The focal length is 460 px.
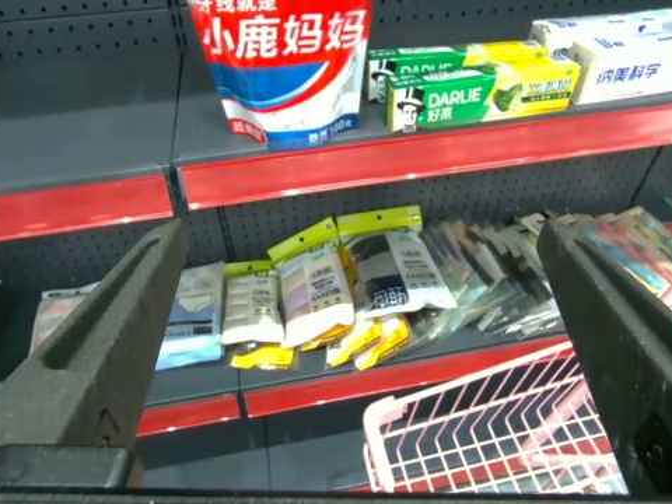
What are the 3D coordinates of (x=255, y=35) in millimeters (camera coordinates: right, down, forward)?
(-64, -171, 364)

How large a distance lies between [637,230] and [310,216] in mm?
712

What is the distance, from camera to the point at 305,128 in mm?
415

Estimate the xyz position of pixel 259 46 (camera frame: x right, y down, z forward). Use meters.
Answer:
(-0.062, -0.164, 0.369)

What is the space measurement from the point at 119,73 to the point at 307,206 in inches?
15.36

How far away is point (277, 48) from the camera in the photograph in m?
0.371

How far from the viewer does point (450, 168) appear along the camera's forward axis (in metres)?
0.459

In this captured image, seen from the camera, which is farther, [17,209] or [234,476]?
[234,476]

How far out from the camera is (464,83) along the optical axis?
0.428m

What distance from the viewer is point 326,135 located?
1.402ft

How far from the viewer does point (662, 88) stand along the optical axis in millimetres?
516

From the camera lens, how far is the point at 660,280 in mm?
938

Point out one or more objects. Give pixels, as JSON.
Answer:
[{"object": "cart", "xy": [493, 419]}]

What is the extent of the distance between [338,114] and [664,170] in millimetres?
956

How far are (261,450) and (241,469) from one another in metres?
0.058

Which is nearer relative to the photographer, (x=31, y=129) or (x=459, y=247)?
(x=31, y=129)

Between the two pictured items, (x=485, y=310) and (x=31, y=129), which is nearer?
(x=31, y=129)

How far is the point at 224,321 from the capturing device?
77.0 cm
